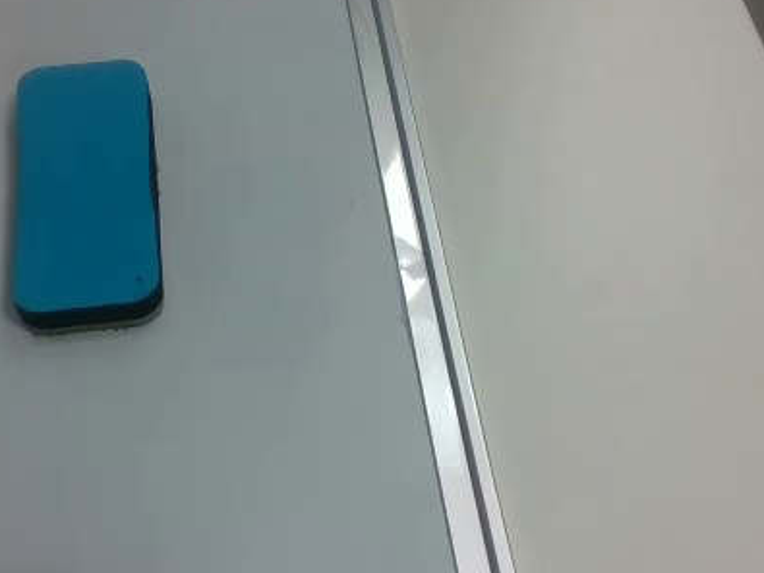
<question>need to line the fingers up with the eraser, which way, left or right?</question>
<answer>left</answer>
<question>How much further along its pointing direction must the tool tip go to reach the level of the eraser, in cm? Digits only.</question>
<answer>30.4</answer>
